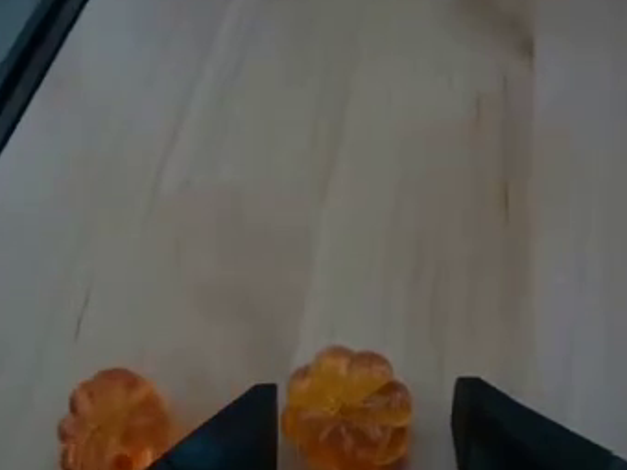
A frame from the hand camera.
| depth to the orange pumpkin @ (347, 411) | 10 centimeters |
